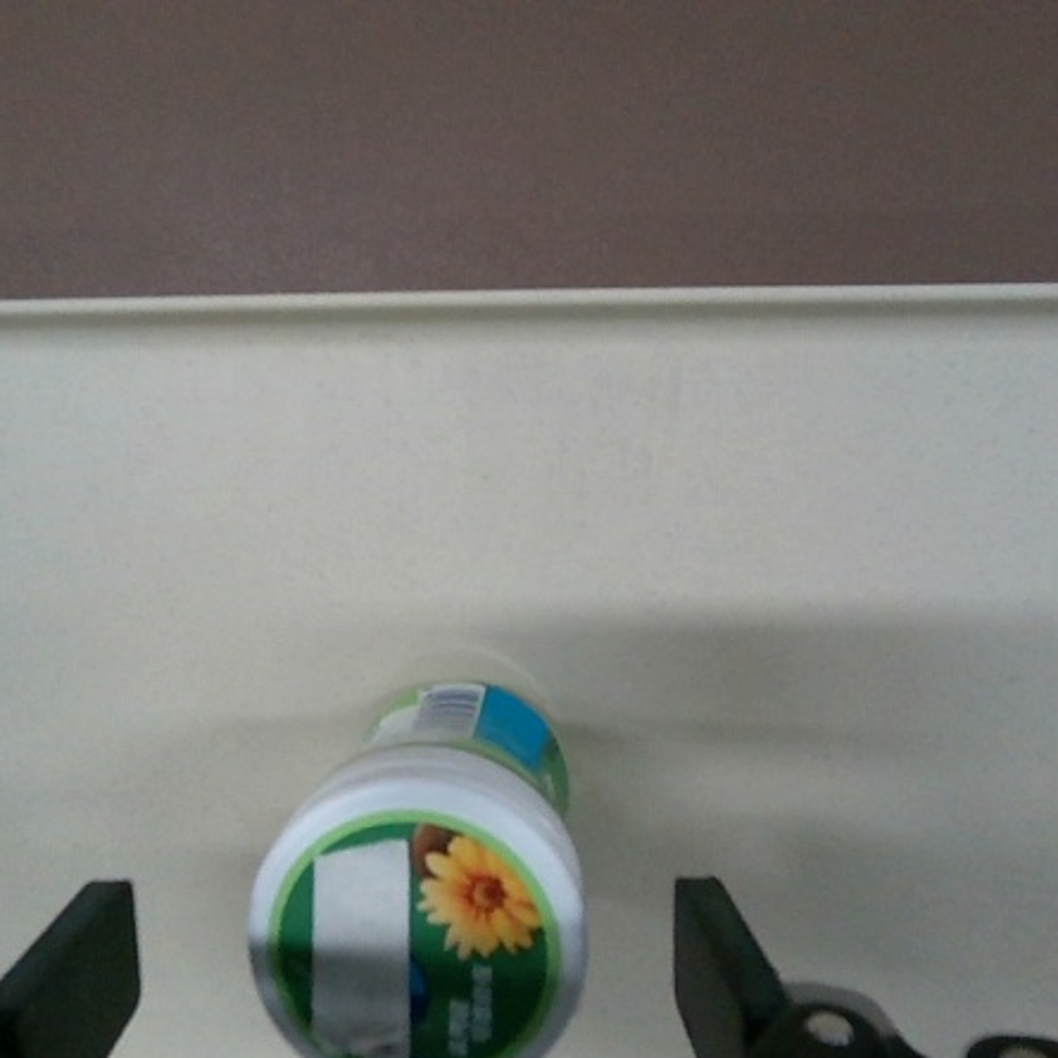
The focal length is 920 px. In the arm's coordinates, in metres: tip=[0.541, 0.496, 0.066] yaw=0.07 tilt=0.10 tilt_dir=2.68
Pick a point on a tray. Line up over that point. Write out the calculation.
Tray: pixel (845, 569)
Spot straight below the gripper: (410, 886)
Error right in the image: about 0.093 m
Error up in the image: about 0.048 m
Image right, in the arm's axes = (cos(yaw), sin(yaw)) = (cos(0.07), sin(0.07)) = (0.998, 0.070)
Image up, in the arm's axes = (-sin(yaw), cos(yaw)) = (-0.070, 0.998)
Move = error right * image right + error up * image up = 0.093 * (0.998, 0.070) + 0.048 * (-0.070, 0.998) = (0.089, 0.054) m
Target = tip + move = (0.541, 0.496) + (0.089, 0.054) = (0.630, 0.550) m
Length of the move = sqrt(0.089^2 + 0.054^2) = 0.104 m
Already lined up (within 0.02 m)? 0.104 >= 0.02, so no
